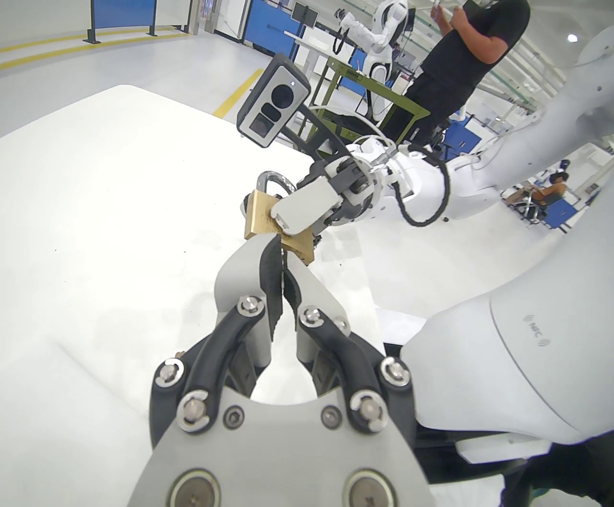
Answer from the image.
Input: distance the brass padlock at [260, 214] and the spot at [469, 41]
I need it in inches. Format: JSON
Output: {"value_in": 73.8}
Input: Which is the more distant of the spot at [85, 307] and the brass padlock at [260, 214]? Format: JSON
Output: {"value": "spot at [85, 307]"}
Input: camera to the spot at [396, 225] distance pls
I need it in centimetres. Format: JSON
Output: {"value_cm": 215.3}
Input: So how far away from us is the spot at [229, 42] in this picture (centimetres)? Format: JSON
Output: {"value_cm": 442.5}
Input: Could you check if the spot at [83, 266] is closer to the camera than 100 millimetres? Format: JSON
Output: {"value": false}
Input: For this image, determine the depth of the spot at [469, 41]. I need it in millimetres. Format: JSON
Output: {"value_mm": 1155}
